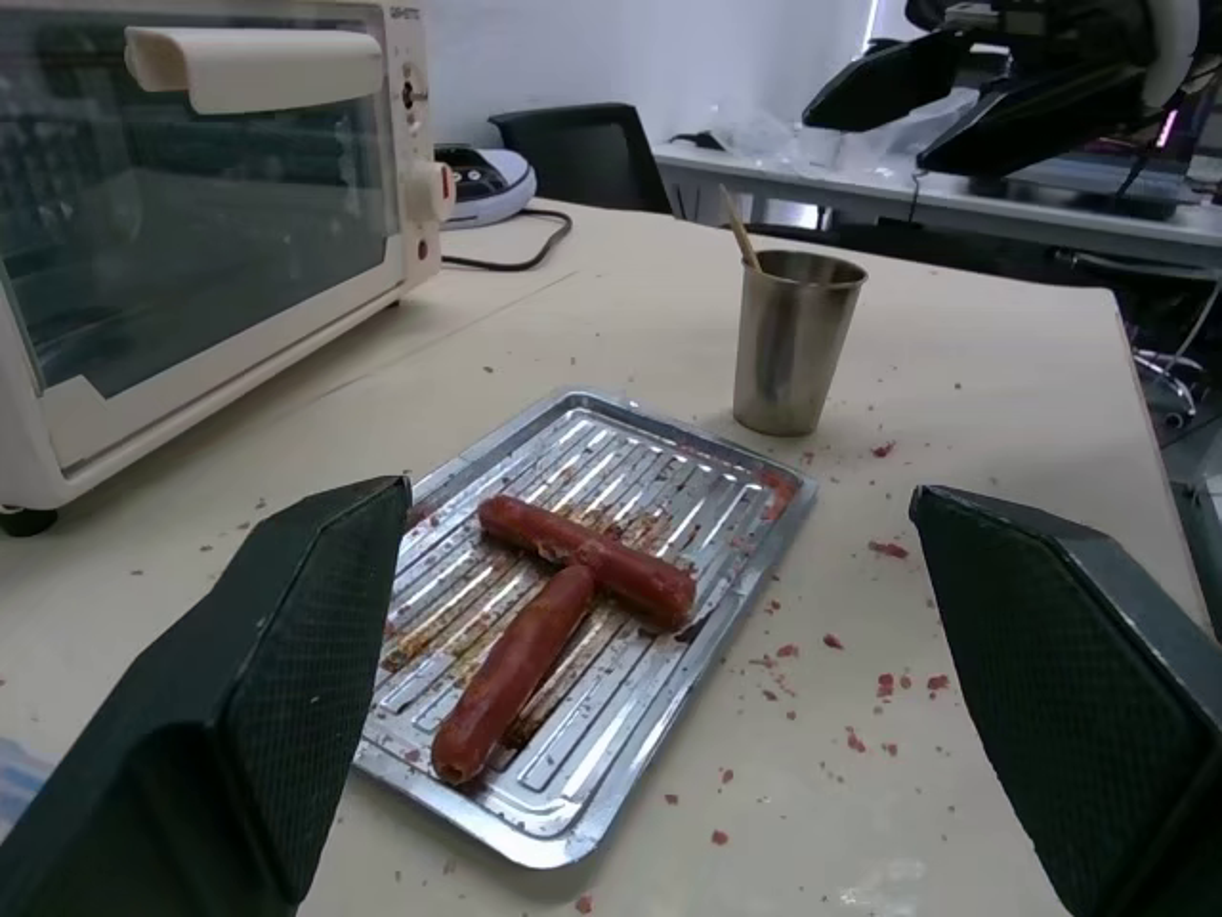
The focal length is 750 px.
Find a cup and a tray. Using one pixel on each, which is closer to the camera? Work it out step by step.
Cup: pixel (791, 342), depth ≈ 37.0 cm
Tray: pixel (590, 631), depth ≈ 25.7 cm
Depths: 25.7 < 37.0
Closer: tray
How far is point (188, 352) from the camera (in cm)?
31.9
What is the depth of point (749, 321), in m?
0.381
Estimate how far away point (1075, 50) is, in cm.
26.4
